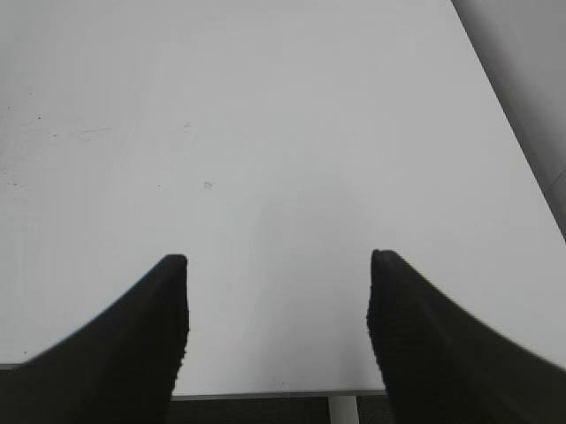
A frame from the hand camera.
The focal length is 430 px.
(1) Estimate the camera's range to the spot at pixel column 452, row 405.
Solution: 7.0 cm
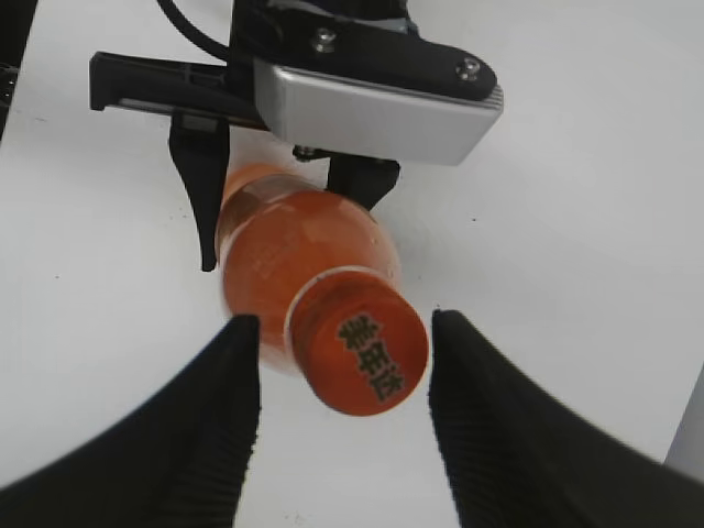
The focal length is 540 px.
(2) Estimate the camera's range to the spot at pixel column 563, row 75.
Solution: 38.1 cm
